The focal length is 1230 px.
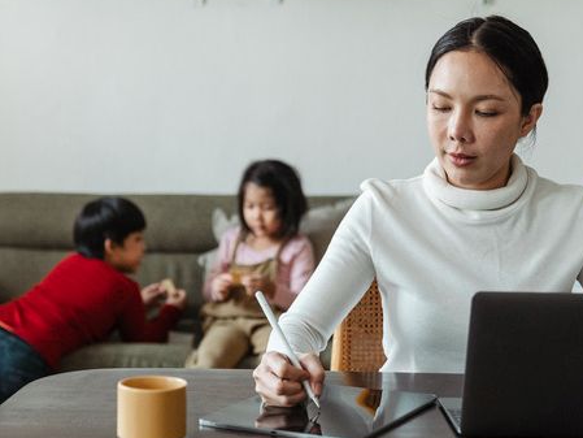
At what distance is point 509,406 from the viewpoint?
1.34m

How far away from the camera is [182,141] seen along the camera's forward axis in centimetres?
395

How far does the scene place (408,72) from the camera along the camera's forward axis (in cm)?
389

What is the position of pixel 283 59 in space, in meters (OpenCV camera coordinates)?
(-0.02, -0.51, 3.90)

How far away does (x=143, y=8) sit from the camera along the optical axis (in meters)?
3.89

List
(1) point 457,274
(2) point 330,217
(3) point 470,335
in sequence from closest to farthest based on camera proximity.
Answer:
(3) point 470,335 < (1) point 457,274 < (2) point 330,217

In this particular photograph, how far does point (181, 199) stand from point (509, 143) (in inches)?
82.7

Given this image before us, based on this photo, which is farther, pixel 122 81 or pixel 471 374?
pixel 122 81

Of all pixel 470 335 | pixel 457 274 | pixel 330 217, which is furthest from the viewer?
pixel 330 217

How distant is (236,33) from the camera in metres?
3.90

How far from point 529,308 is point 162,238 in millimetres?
2529

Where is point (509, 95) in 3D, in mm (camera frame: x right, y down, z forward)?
(311, -176, 1756)

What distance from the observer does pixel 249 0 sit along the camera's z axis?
12.8 ft

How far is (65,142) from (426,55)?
118 centimetres

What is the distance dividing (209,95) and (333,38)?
0.43 m

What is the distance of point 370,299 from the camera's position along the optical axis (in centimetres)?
194

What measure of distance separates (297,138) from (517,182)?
2.13 metres

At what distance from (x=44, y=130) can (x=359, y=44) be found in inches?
41.0

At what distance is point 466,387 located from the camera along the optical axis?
134cm

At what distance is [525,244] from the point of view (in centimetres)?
182

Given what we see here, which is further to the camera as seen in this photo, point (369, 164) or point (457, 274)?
point (369, 164)

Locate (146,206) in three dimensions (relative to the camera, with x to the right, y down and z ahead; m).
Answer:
(-0.44, -0.04, 3.77)
